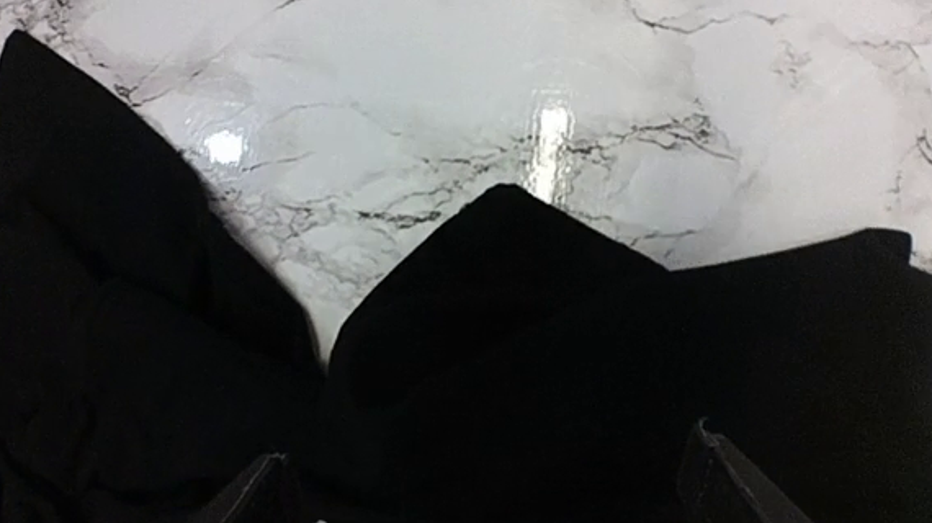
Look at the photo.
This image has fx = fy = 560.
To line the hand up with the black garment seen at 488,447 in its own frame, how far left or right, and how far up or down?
0.4 centimeters right, then 4.1 centimeters down.
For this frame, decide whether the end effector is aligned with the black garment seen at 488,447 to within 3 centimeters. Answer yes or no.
No.
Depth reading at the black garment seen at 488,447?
Roughly 15.1 centimeters.
